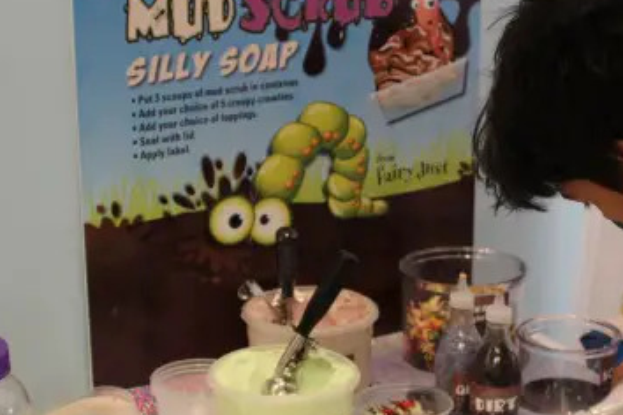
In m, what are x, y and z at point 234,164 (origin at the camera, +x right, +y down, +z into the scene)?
(-0.08, -0.05, 1.48)

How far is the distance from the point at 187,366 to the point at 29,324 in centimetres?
17

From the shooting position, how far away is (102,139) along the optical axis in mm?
1397

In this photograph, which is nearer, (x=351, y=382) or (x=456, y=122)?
(x=351, y=382)

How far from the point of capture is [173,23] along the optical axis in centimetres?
141

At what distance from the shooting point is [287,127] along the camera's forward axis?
1.51 metres

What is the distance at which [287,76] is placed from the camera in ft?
4.90

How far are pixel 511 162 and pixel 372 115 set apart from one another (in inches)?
19.1

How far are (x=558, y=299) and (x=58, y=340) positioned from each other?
68 cm

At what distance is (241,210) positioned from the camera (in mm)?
1498

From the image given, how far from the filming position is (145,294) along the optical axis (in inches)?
57.5

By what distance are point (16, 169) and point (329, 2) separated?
38cm

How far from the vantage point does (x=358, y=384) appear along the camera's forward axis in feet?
4.26

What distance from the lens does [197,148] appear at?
1.45m

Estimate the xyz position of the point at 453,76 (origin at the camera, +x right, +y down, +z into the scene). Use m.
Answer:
(0.16, -0.15, 1.60)

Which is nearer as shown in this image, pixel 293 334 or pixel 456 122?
pixel 293 334

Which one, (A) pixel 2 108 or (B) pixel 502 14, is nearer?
(A) pixel 2 108

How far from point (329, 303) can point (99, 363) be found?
299mm

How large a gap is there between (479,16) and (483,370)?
17.9 inches

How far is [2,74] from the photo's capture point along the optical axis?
134 centimetres

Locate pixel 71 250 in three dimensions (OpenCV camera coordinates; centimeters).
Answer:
(-24, 4, 141)
